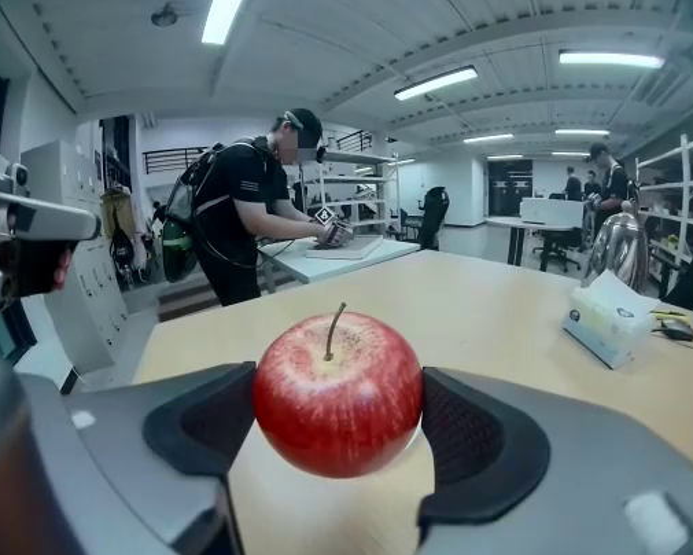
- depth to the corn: No corn in this image
